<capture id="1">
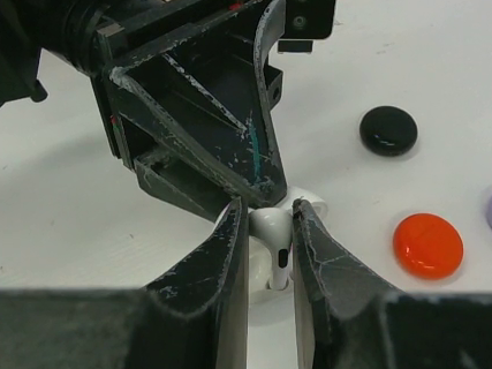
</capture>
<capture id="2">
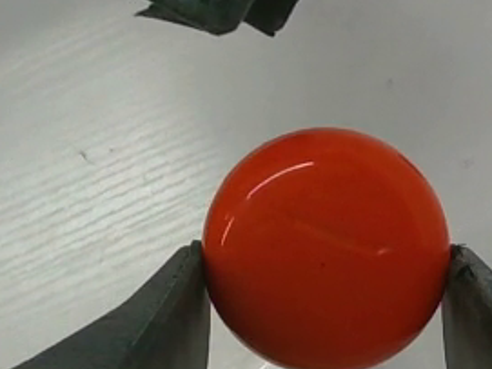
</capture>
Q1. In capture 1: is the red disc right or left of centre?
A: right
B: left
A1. A

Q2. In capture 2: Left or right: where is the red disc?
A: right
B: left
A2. A

